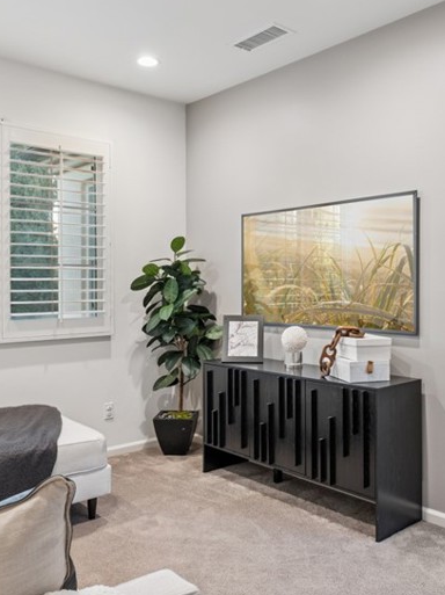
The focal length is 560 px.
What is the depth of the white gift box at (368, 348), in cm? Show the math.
Edge pixels: (338, 348), (391, 350)
Actual size: about 29.9 cm
Apparent size = sqrt((391 - 338)^2 + (350 - 348)^2) = 53 px
Distance = focal length * actual size / apparent size = 560 * 29.9 / 53 = 315.9 cm
